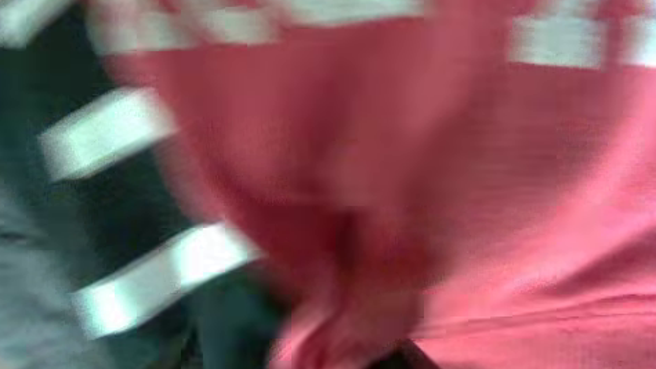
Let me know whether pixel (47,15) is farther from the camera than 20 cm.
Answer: no
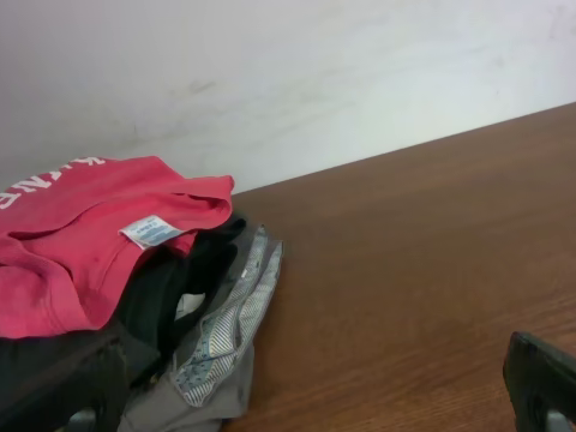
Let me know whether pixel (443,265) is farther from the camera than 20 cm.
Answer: yes
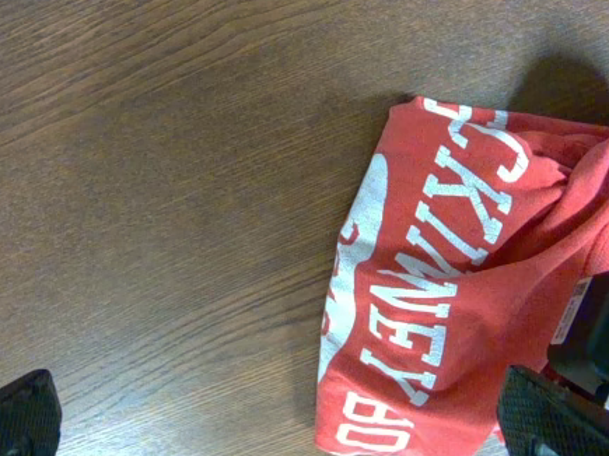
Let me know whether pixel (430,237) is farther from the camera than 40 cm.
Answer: no
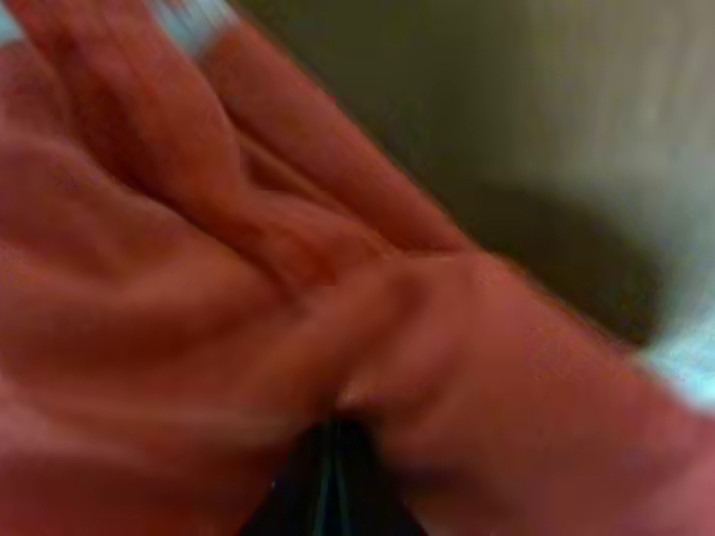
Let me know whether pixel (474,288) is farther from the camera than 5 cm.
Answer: yes
